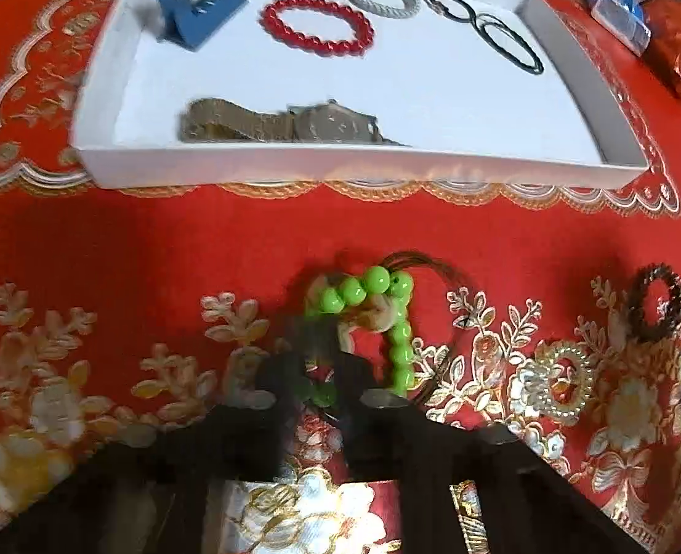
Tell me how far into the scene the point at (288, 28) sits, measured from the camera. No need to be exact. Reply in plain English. Close to 18 cm.
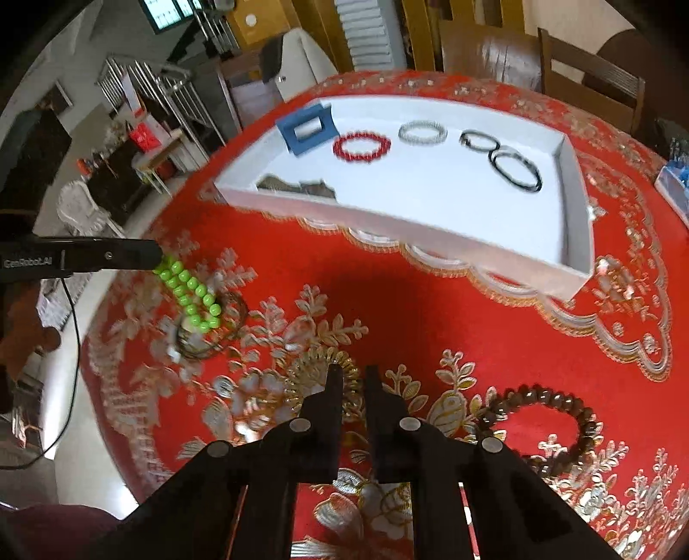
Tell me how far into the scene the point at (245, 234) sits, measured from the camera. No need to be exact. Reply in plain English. Close to 23 cm.
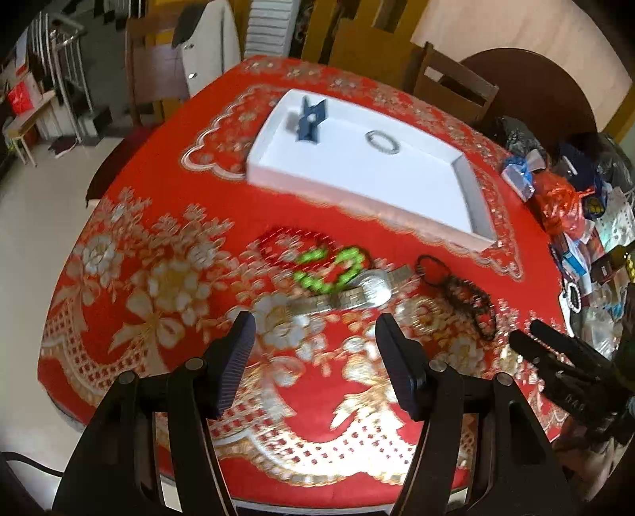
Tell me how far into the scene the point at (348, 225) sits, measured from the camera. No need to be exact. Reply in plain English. Close to 27 cm.
